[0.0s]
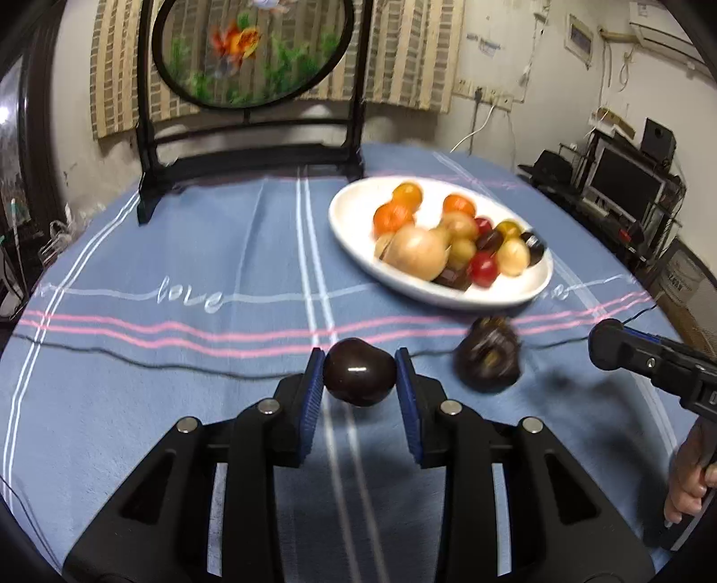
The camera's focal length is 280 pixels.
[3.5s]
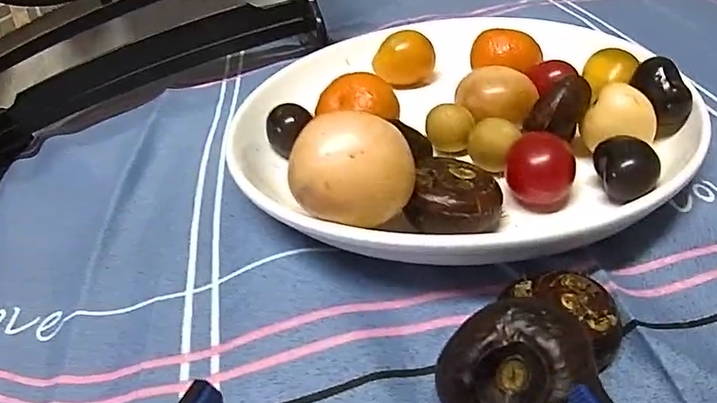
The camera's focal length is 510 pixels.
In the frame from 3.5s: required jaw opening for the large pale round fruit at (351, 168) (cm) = 5
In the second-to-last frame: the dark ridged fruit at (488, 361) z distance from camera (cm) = 16
